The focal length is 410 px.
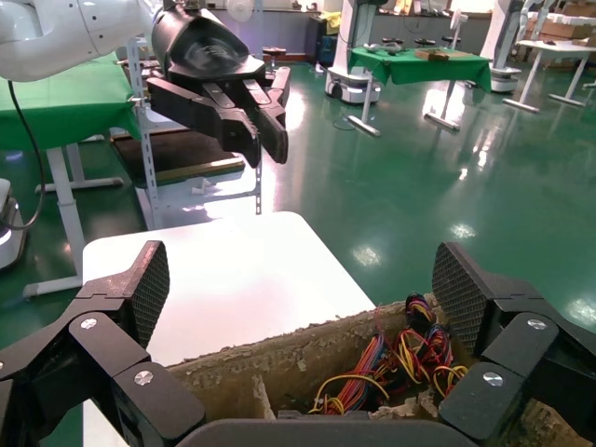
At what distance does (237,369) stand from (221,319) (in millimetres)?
287

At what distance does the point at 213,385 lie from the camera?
404 mm

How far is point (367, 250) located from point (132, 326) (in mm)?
1901

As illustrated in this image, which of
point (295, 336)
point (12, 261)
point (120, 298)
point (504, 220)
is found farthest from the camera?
point (504, 220)

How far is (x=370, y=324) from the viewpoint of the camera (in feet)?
1.560

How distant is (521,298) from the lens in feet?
0.372

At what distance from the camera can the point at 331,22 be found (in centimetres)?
468.5

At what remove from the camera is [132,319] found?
11.1 cm

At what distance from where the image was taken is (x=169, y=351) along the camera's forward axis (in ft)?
2.036

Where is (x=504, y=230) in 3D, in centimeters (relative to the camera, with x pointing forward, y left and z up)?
(223.7, -110.0, -3.8)

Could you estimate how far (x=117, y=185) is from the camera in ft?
7.631

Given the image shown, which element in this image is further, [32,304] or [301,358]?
[32,304]

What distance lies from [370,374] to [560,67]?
6.839 meters

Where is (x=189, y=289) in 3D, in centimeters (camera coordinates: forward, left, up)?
(74.7, 20.3, -12.3)

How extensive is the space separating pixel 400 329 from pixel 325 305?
0.253 meters

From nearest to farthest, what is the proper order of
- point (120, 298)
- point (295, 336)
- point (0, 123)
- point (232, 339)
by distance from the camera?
point (120, 298)
point (295, 336)
point (232, 339)
point (0, 123)

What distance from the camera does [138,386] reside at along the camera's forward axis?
0.076 meters

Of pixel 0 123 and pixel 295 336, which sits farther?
pixel 0 123

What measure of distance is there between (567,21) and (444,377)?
5.138 meters

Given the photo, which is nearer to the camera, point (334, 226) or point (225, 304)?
point (225, 304)

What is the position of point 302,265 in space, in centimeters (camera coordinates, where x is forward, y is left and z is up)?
(82.9, -0.7, -8.6)

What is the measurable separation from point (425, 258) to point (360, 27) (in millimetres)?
2971

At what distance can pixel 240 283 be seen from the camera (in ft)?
2.530
